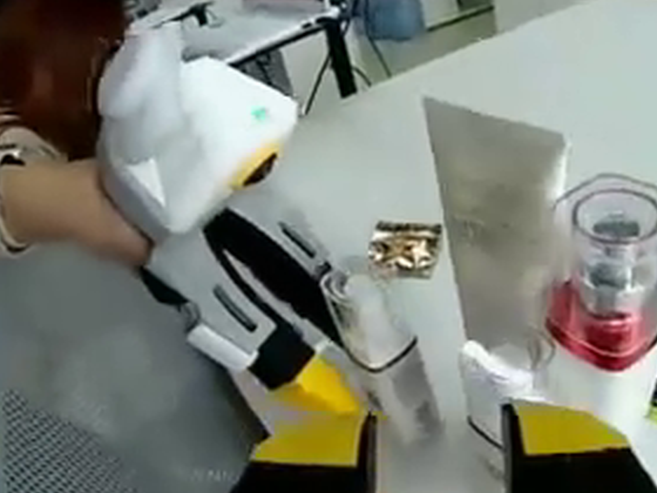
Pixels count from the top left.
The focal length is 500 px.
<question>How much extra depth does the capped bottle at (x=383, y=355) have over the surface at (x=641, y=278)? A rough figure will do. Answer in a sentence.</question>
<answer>In this image, the capped bottle at (x=383, y=355) is behind the surface at (x=641, y=278) by roughly 86 mm.</answer>
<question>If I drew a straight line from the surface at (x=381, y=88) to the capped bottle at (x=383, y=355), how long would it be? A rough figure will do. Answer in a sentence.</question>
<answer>The estimated distance from the capped bottle at (x=383, y=355) to the surface at (x=381, y=88) is 602 mm.</answer>
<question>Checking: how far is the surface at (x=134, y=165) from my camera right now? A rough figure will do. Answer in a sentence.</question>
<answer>The camera sees the surface at (x=134, y=165) at a depth of 185 mm.</answer>
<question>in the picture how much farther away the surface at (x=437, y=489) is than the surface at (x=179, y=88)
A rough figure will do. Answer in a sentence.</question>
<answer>The depth of the surface at (x=437, y=489) exceeds that of the surface at (x=179, y=88) by 62 mm.</answer>
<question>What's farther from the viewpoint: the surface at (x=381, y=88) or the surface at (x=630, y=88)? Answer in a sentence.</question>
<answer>Ranking the surface at (x=381, y=88) and the surface at (x=630, y=88) by depth, the farther comes out as the surface at (x=381, y=88).</answer>
